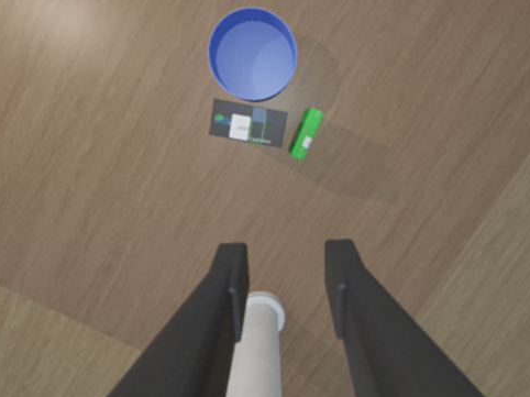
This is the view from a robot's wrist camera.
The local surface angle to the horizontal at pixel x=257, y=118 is 0°.
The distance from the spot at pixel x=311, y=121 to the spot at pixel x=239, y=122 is 10.8 centimeters.
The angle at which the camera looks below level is 76°.
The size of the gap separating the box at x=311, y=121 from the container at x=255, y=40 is 4.8 centimeters.
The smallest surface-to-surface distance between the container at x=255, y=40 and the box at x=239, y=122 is 1.1 centimeters.
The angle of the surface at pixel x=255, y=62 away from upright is 90°.
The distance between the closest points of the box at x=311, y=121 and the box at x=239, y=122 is 1.9 centimeters.
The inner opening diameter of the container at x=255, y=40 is 12.5 centimeters.
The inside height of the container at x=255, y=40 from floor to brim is 5.4 centimeters.
